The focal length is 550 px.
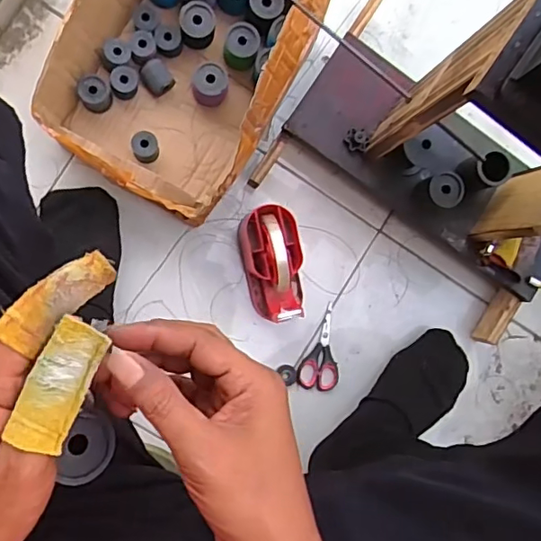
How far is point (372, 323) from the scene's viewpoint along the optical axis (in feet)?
2.58

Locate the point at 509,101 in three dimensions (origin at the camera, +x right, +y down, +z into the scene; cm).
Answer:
(16.5, -11.6, 38.2)

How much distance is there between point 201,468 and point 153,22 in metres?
0.60

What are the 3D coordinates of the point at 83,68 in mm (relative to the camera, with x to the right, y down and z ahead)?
(-234, -252, 692)

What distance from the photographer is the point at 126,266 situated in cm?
71.7

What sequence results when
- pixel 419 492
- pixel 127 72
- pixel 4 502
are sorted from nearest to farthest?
pixel 4 502, pixel 419 492, pixel 127 72

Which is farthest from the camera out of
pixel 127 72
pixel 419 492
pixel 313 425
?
pixel 313 425

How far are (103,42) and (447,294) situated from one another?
22.65 inches

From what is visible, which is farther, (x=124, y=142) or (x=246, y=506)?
(x=124, y=142)

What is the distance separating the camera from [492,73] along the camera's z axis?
392 millimetres

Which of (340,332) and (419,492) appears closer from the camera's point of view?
(419,492)

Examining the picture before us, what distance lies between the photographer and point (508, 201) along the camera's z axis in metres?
0.68

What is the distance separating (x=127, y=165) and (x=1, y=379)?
0.38m

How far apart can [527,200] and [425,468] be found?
35.4 centimetres

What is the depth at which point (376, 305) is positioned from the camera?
2.571 ft

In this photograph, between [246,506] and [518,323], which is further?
[518,323]

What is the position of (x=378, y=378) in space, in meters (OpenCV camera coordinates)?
(0.152, 0.152, 0.774)

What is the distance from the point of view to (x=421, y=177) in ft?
2.34

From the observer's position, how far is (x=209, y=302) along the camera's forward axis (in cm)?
74.9

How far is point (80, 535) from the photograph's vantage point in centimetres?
37.9

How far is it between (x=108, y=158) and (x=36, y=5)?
0.27 m

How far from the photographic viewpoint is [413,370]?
0.74 m

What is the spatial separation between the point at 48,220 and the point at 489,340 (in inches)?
23.84
